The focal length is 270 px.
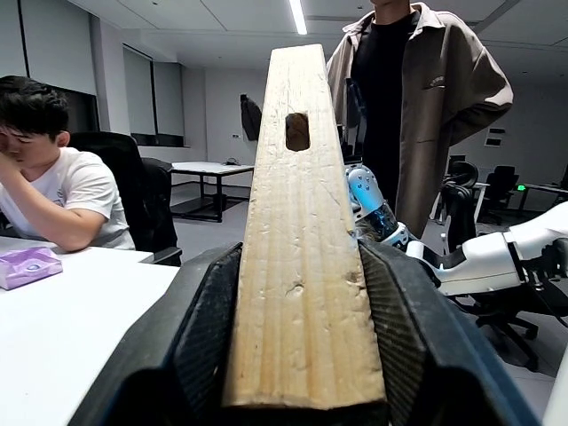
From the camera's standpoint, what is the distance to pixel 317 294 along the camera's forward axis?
7.6cm

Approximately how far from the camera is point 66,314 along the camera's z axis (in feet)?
1.797

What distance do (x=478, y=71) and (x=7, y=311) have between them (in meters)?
1.292

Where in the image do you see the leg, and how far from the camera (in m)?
(298, 178), 0.103 m

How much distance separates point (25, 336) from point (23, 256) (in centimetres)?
28.3

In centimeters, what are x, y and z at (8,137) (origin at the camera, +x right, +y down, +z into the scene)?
(-80.3, -26.4, 74.6)

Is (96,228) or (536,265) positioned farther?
(96,228)

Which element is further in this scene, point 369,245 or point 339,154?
point 339,154

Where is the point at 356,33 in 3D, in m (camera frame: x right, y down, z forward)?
(0.208, -0.655, 0.896)

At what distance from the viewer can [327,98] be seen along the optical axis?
128 millimetres

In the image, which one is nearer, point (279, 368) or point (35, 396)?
point (279, 368)

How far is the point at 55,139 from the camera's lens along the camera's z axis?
85.3 centimetres

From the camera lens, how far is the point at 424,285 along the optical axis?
0.063m

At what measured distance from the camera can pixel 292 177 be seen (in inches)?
4.08

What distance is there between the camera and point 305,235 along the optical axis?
88 mm

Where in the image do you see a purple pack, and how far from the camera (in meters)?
[26, 267], 0.641 meters

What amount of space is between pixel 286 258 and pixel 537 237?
14.71 inches

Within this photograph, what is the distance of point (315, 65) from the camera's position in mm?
145

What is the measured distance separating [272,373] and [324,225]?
46 mm
